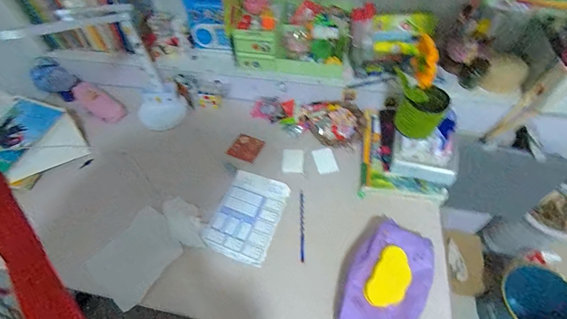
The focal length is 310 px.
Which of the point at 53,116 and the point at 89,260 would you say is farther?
the point at 53,116

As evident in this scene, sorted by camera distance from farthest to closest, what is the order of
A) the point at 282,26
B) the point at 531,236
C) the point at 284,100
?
the point at 531,236
the point at 284,100
the point at 282,26

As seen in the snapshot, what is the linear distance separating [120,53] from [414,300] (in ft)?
3.237

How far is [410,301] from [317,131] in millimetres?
448

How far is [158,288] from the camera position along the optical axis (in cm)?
63.8

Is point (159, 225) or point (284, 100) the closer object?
point (159, 225)

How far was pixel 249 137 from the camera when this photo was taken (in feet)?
2.811

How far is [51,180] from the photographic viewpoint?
0.794 metres

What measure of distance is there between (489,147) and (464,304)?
0.797m

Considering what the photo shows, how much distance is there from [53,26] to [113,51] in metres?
0.391

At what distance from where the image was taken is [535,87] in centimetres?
72.1

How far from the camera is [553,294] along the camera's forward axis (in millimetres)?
1092

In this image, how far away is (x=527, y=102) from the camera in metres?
0.747

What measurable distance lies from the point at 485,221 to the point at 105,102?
1434 mm

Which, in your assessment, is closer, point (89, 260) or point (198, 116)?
point (89, 260)

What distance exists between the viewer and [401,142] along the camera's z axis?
29.46 inches

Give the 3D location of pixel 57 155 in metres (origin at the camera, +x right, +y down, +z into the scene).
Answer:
(-0.591, -0.010, 0.799)

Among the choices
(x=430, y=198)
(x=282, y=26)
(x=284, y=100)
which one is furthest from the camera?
(x=284, y=100)

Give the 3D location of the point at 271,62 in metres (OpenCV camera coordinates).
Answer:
(-0.033, -0.255, 0.816)

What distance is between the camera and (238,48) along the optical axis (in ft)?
2.576

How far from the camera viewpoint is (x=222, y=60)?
861 millimetres

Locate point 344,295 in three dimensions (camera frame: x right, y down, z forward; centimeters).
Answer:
(10.9, 24.6, 57.7)

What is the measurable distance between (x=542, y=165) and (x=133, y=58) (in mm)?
1189
